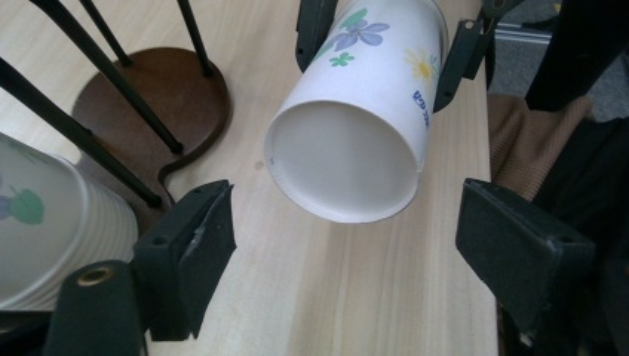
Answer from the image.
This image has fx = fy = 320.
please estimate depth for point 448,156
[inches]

8.5 inches

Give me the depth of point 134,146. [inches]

8.2 inches

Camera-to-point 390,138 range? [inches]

3.8 inches

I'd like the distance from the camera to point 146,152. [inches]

8.1 inches

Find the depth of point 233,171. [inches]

8.4 inches

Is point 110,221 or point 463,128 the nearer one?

point 110,221

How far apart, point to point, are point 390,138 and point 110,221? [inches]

5.6 inches

